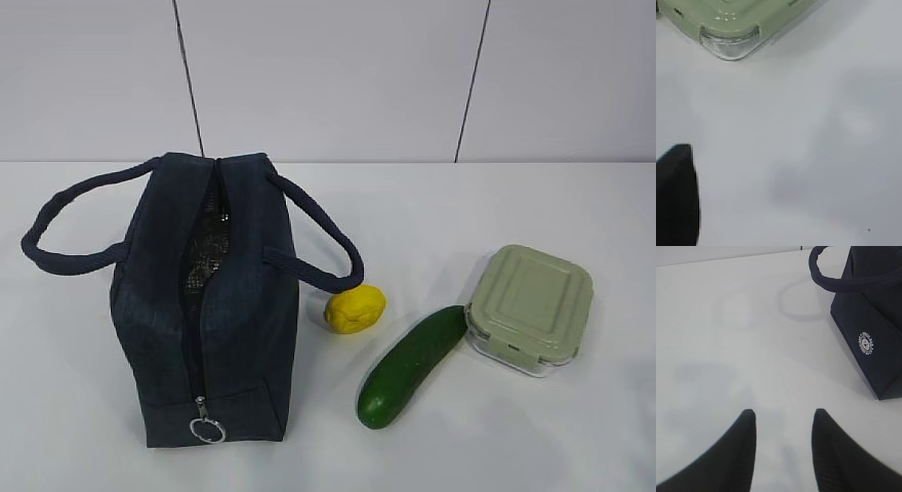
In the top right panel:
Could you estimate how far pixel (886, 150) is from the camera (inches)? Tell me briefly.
15.1 inches or so.
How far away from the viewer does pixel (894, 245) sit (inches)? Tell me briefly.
Maybe 13.7 inches.
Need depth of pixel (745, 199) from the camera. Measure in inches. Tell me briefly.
14.4 inches or so.
